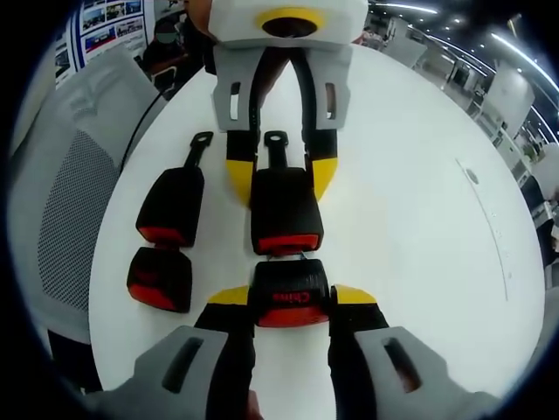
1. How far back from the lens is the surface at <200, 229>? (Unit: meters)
0.156 metres
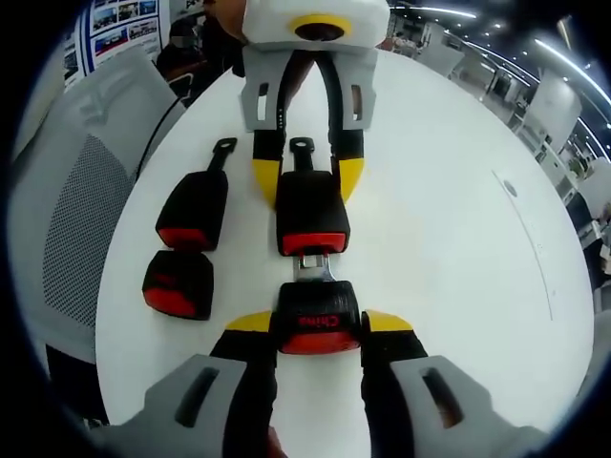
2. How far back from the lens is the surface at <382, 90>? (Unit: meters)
0.347 metres
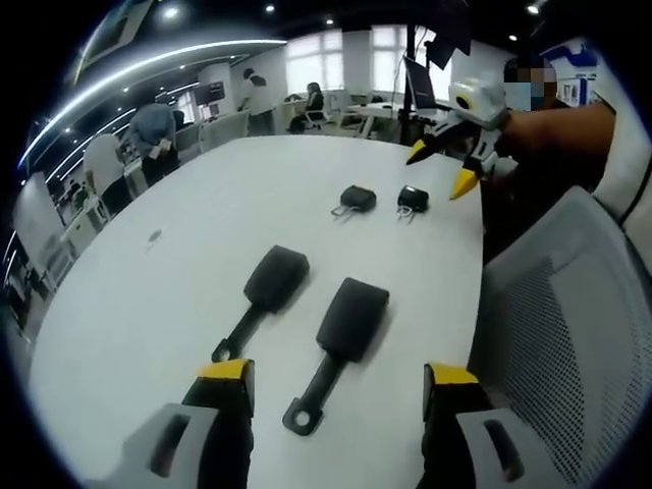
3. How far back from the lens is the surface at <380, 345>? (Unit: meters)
0.192 metres
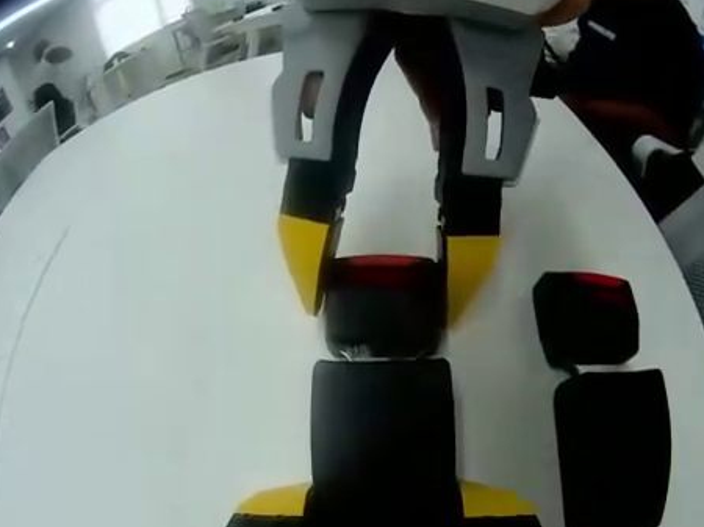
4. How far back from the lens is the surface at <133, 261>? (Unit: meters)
0.207 metres
